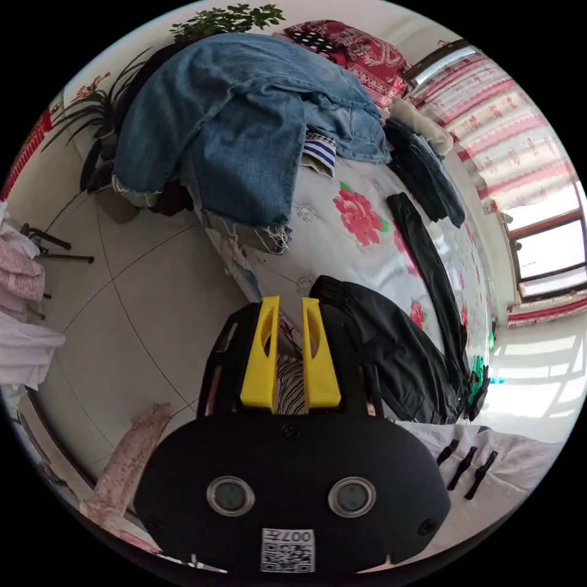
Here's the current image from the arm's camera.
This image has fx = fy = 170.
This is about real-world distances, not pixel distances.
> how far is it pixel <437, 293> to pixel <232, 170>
About 57.4 cm.
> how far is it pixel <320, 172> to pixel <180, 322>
About 96.7 cm.
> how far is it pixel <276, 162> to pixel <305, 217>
About 11.1 cm.
